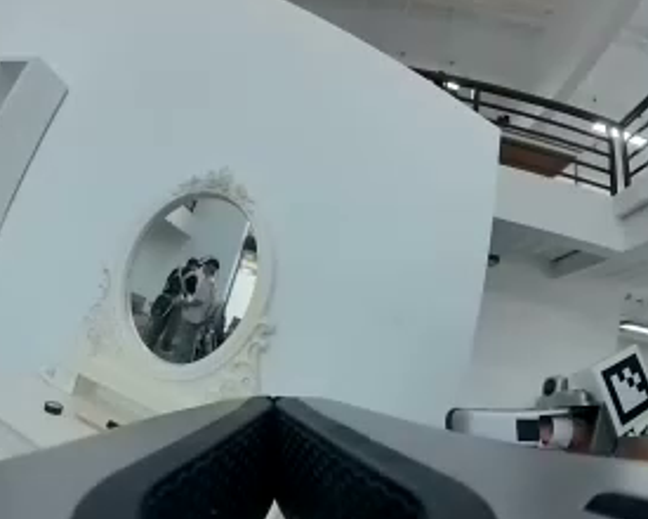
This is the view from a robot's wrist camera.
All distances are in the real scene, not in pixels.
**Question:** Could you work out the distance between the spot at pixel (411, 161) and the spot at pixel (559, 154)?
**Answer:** about 278.8 centimetres

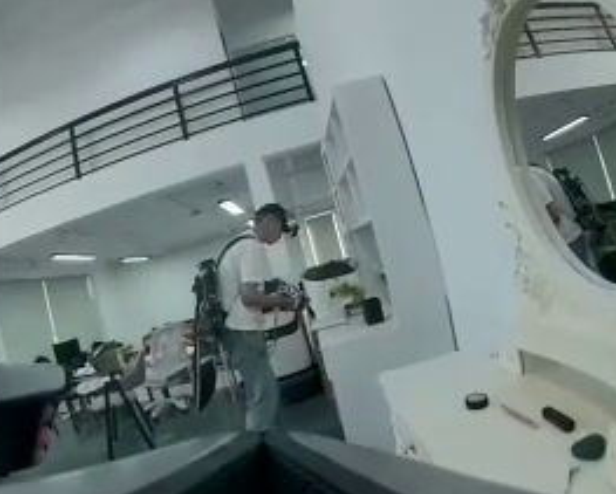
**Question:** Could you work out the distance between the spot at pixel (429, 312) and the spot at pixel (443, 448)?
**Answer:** about 101.1 centimetres

